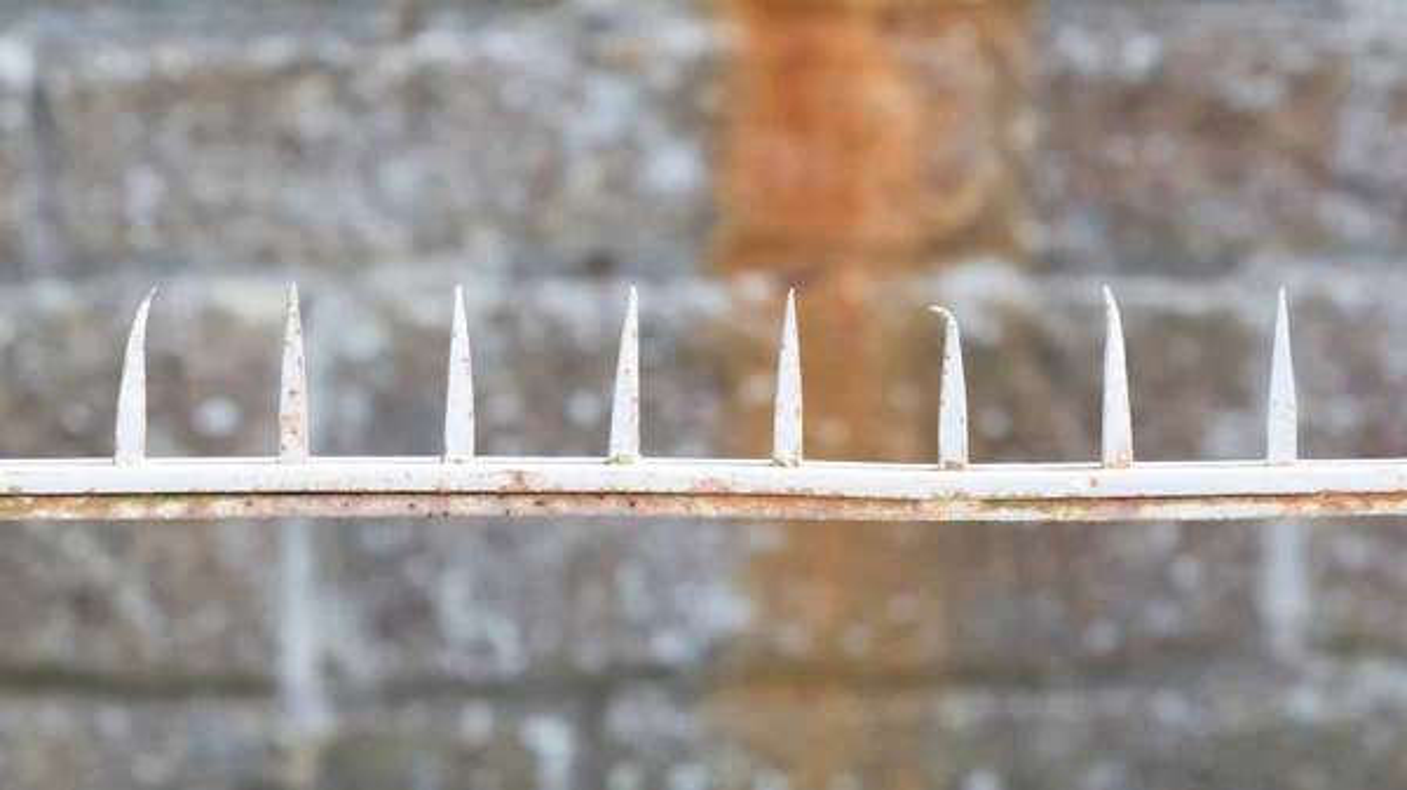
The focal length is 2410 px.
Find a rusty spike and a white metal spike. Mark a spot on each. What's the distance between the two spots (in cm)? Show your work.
Rusty spike: pixel (294, 390), depth ≈ 67.2 cm
White metal spike: pixel (1115, 392), depth ≈ 67.0 cm
Difference in the image plane ≈ 22.9 cm
Depth difference = 67.2 - 67.0 = 0.2 cm
Straight-line distance = √(difference in the image plane² + depth difference²) = √(22.9² + 0.2²) = 22.9 cm
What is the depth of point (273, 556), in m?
1.008
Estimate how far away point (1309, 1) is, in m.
1.005
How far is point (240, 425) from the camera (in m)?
1.000
